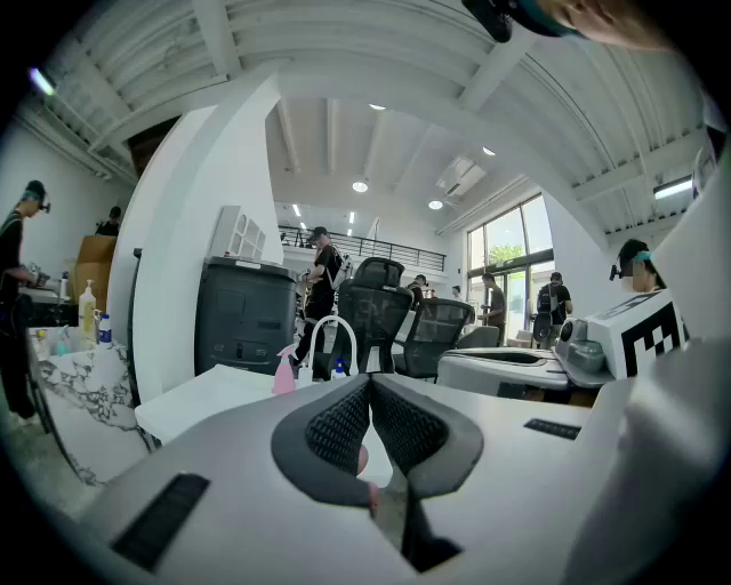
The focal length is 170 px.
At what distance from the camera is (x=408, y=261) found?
6.760m

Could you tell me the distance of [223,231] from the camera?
5.359 feet

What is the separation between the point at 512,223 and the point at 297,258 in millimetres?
7522

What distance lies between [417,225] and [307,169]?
4819 mm

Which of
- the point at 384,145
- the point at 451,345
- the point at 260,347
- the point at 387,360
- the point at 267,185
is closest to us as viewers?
the point at 260,347

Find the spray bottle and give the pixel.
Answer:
(283, 374)

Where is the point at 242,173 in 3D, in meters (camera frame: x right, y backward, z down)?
(-1.686, -1.783, -1.620)

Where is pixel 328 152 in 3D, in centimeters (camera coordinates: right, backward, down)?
(-118.7, -449.9, -437.0)

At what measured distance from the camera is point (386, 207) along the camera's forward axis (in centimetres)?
649.9

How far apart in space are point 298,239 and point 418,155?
5.163 m

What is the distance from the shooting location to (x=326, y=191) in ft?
18.939

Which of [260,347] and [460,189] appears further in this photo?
[460,189]

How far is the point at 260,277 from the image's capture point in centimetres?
84.1

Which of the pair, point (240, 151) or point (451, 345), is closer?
point (451, 345)

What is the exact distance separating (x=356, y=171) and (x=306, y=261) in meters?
3.828

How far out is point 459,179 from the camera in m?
4.430

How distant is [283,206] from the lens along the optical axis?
588.5 centimetres

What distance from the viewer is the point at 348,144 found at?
4353 millimetres
